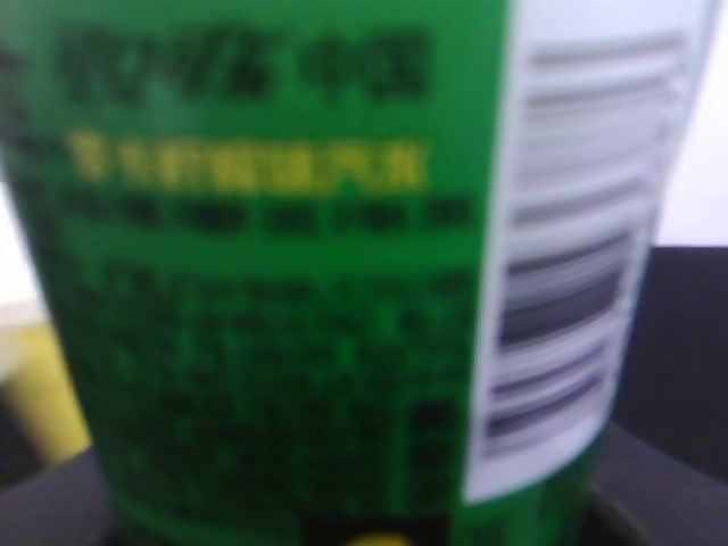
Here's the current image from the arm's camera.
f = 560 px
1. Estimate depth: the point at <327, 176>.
It's 4.3 centimetres away.
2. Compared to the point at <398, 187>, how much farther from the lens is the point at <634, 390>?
Roughly 14.9 centimetres.
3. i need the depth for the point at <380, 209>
The camera is 4.5 centimetres from the point at <380, 209>.
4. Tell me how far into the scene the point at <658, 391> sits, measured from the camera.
19.2 centimetres or so.
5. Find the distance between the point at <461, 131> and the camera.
It's about 4.3 centimetres away.
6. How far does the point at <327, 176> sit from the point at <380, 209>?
Just about 0.5 centimetres.
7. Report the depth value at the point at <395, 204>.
I'd estimate 4.5 centimetres.
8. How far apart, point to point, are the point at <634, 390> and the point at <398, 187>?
Roughly 18.2 centimetres in a straight line.
